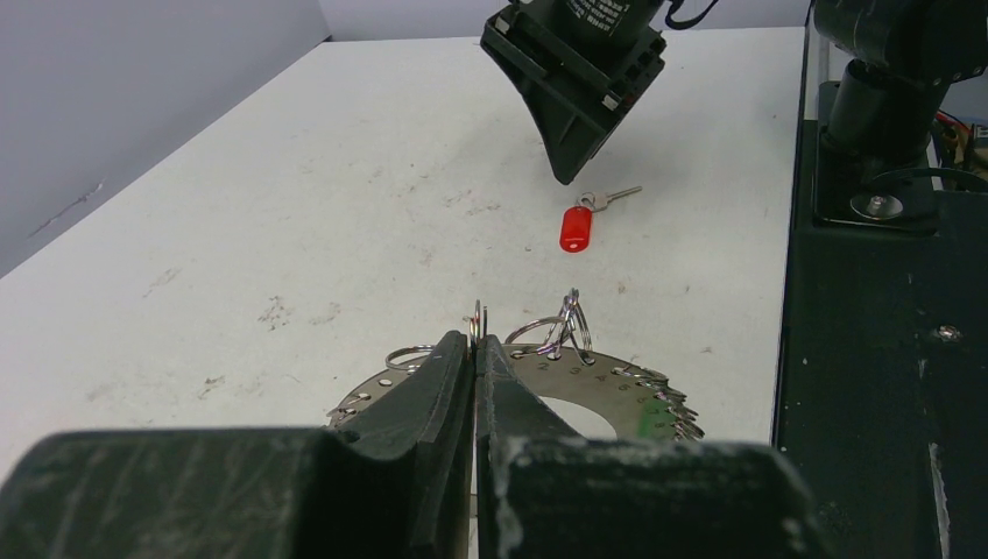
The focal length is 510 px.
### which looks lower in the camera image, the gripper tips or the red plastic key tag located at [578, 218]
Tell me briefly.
The gripper tips are lower in the camera image.

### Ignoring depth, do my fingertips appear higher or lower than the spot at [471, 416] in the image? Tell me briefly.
The fingertips are higher in the image.

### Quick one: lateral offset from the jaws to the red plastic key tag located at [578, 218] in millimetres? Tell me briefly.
My estimate is 71 millimetres right.

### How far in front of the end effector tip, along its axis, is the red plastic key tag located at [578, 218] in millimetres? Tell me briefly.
About 211 millimetres, forward only.

